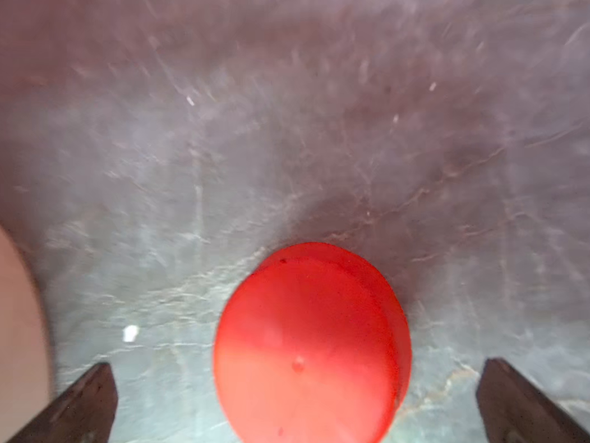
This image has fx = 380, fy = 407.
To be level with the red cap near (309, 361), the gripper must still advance 0.022 m.
